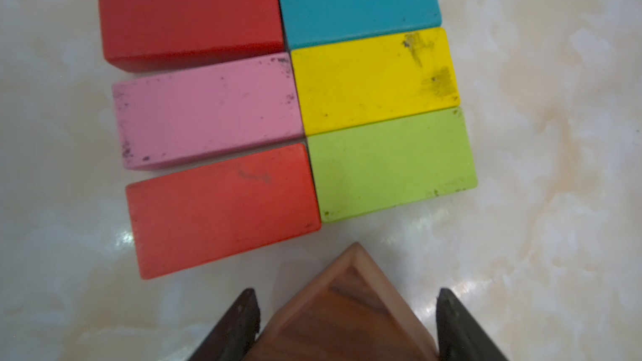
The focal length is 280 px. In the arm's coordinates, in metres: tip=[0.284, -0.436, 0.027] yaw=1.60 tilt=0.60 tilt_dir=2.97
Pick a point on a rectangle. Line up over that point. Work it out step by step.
Rectangle: pixel (387, 164)
Spot straight below the gripper: (349, 306)
Offset right in the image ≈ 0.014 m
Offset up in the image ≈ 0.045 m
Image right, in the arm's axes = (cos(yaw), sin(yaw)) = (cos(1.60), sin(1.60)) = (-0.029, 1.000)
Image up, in the arm's axes = (-sin(yaw), cos(yaw)) = (-1.000, -0.029)
Move = offset right × image right + offset up × image up = 0.014 × (-0.029, 1.000) + 0.045 × (-1.000, -0.029) = (-0.045, 0.013) m
Target = tip + move = (0.284, -0.436) + (-0.045, 0.013) = (0.239, -0.423) m
Distance to move = √((-0.045)² + 0.013²) = 0.047 m
Lined up to begin with (within 0.02 m)? 0.047 ≥ 0.02, so no
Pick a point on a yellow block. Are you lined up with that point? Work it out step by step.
Yellow block: pixel (370, 80)
Spot straight below the gripper: (349, 306)
Offset right in the image ≈ 0.008 m
Offset up in the image ≈ 0.074 m
Image right, in the arm's axes = (cos(yaw), sin(yaw)) = (cos(1.60), sin(1.60)) = (-0.029, 1.000)
Image up, in the arm's axes = (-sin(yaw), cos(yaw)) = (-1.000, -0.029)
Move = offset right × image right + offset up × image up = 0.008 × (-0.029, 1.000) + 0.074 × (-1.000, -0.029) = (-0.074, 0.006) m
Target = tip + move = (0.284, -0.436) + (-0.074, 0.006) = (0.210, -0.430) m
Distance to move = √((-0.074)² + 0.006²) = 0.074 m
Lined up (within 0.02 m)? 0.074 ≥ 0.02, so no
